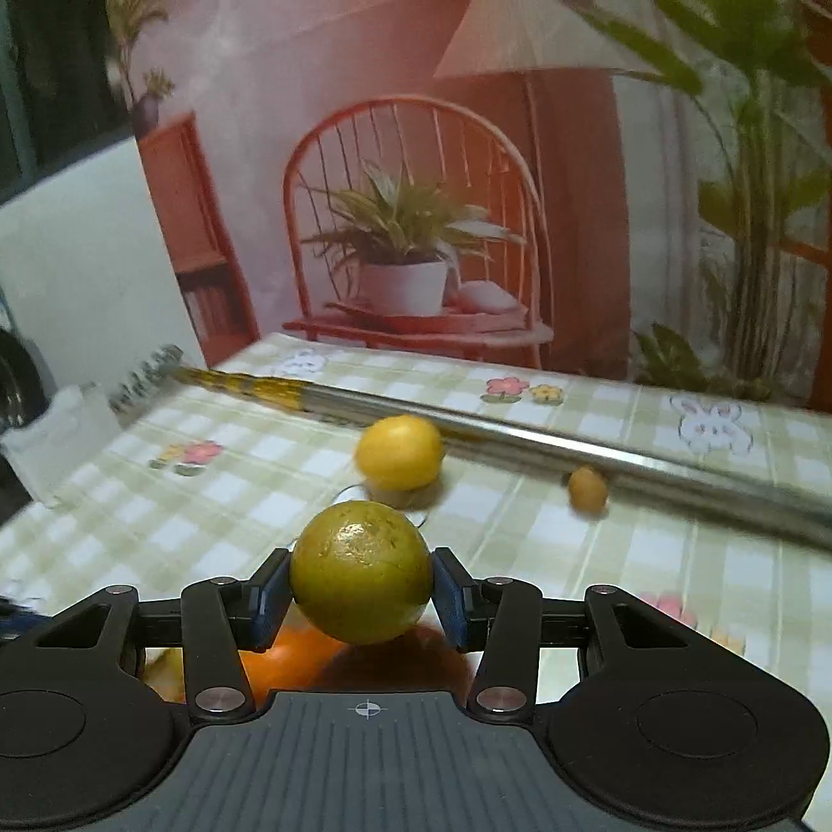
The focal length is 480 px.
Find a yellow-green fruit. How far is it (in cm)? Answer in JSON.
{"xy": [360, 561], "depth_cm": 11.9}
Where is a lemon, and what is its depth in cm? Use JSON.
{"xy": [400, 452], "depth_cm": 32.2}
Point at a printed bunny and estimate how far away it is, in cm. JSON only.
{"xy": [705, 429], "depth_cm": 33.1}
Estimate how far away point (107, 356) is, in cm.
137.1
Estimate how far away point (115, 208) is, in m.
1.151
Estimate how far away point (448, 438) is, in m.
0.373
